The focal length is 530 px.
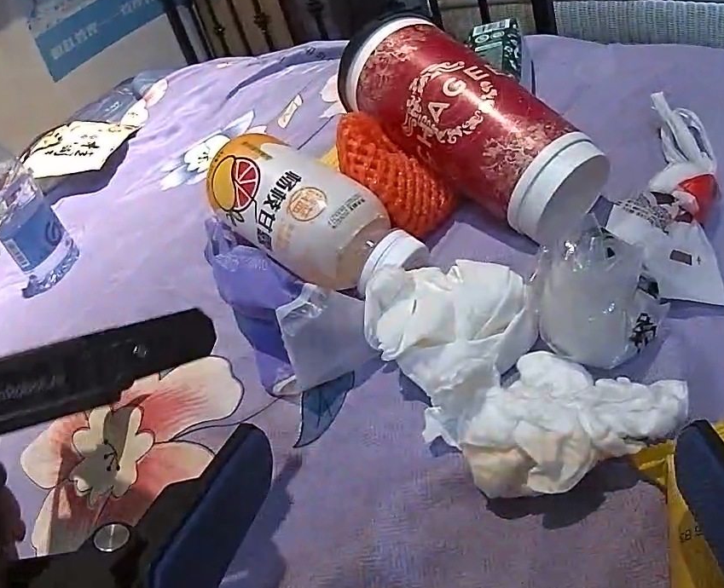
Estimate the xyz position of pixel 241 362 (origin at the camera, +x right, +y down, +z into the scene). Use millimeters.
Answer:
(-67, 37, 285)

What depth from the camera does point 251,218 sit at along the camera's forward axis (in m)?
0.284

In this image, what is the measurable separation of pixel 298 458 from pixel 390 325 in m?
0.073

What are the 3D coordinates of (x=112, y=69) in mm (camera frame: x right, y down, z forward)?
(-819, -681, 1419)

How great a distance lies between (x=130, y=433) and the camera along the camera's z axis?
0.255m

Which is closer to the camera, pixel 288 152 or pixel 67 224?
pixel 288 152

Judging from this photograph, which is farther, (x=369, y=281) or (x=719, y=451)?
(x=369, y=281)

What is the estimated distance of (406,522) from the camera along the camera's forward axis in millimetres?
178

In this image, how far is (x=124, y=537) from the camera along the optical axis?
75 mm

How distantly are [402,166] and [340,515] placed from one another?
191 mm

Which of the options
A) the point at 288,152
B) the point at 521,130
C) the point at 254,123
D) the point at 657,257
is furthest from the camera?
the point at 254,123

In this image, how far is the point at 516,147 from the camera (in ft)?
0.809

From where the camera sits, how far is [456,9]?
1.336 m

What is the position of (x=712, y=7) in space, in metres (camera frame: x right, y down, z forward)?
(0.772, -0.680, 0.880)

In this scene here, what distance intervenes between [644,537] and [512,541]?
44 millimetres

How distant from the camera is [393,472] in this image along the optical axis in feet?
0.655

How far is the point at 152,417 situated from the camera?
25.5cm

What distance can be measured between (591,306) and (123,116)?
101.7 centimetres

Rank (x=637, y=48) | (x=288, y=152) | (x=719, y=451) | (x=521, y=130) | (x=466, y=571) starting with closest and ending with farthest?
(x=719, y=451) < (x=466, y=571) < (x=521, y=130) < (x=288, y=152) < (x=637, y=48)

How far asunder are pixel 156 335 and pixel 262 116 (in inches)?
18.83

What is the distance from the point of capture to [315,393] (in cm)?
25.2

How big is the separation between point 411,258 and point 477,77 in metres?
0.109

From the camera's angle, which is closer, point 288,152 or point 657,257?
point 657,257
